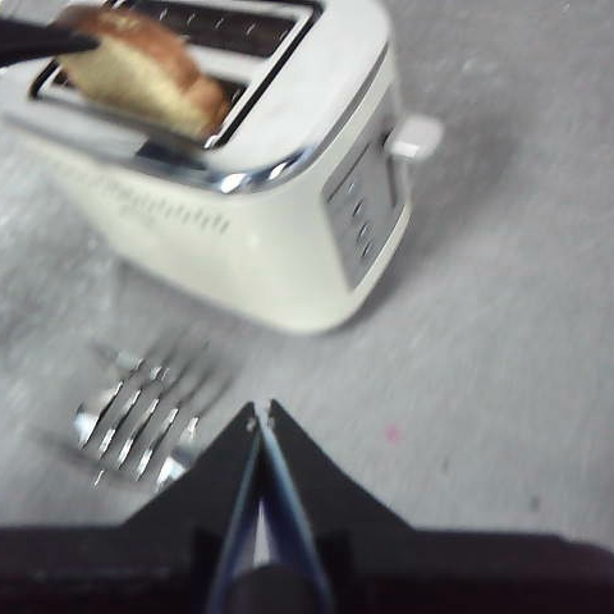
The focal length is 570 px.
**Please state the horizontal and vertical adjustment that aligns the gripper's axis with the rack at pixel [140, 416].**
left by 0.094 m and down by 0.167 m

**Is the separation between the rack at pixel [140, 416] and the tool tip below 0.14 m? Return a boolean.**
false

